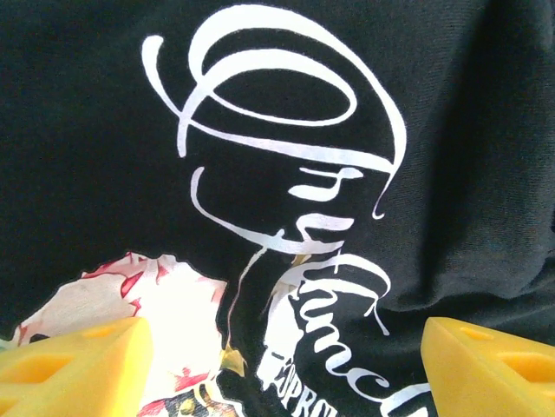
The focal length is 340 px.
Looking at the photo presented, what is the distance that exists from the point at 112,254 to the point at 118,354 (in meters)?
0.027

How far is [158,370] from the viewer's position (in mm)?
94

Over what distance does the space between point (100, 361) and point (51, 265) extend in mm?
34

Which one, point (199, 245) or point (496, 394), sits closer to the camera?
point (496, 394)

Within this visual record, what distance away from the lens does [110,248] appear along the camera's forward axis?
0.301 ft

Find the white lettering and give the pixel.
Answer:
(307, 192)

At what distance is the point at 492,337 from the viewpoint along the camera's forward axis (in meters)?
0.077

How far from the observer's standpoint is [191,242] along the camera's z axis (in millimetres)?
96

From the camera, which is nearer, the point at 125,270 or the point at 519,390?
the point at 519,390

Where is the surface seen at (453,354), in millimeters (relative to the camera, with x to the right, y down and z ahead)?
(40, 34, 78)

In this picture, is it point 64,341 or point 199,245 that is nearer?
point 64,341

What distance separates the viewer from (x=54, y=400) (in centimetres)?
5.7

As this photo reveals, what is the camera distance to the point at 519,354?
70mm

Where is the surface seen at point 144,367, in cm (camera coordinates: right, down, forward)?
(-3.7, 4.3, 9.0)

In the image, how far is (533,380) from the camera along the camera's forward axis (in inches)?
2.81

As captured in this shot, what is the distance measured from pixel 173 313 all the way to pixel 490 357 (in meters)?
0.077

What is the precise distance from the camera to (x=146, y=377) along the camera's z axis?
9.4 centimetres
